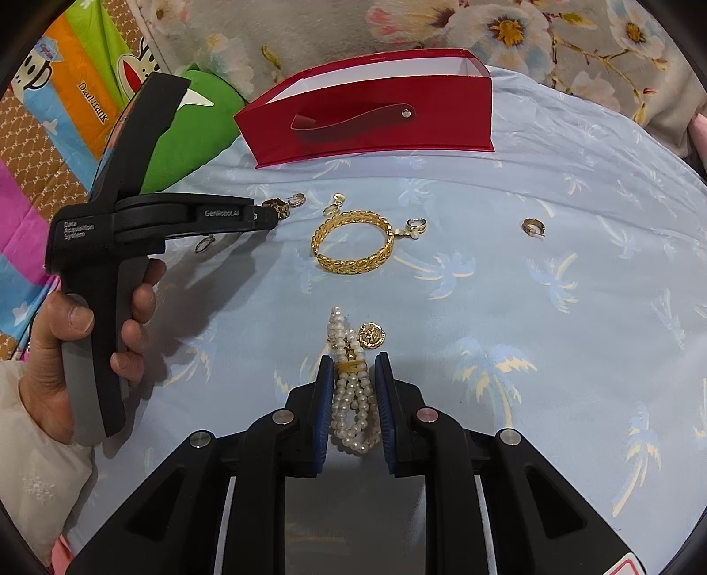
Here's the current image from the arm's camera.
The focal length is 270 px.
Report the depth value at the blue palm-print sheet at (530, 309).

about 129 millimetres

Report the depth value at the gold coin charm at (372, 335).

about 140 millimetres

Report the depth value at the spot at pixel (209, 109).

about 436 millimetres

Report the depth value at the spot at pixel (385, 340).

about 138 millimetres

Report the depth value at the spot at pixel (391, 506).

about 87 millimetres

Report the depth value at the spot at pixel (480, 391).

about 110 millimetres

